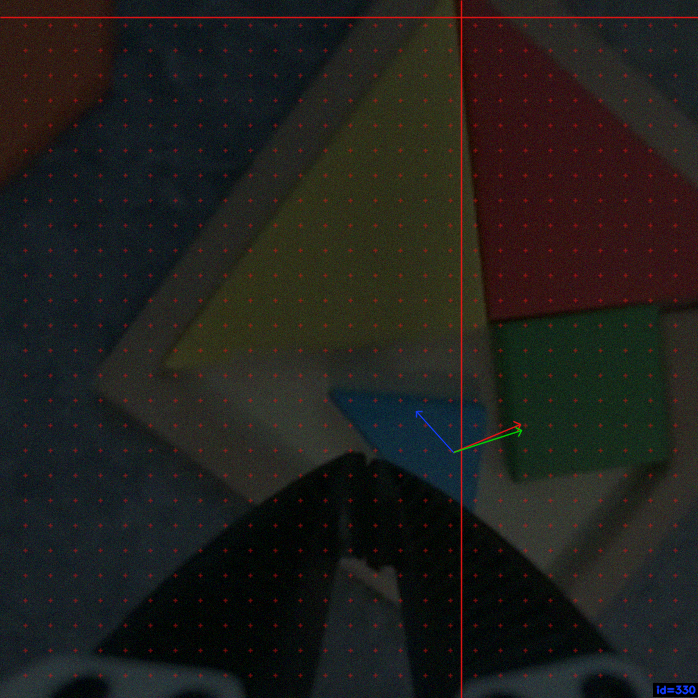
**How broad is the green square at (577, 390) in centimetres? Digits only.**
3.5

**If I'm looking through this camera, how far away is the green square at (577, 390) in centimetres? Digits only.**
14.0

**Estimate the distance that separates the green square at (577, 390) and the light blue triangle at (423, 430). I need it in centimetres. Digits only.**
3.4

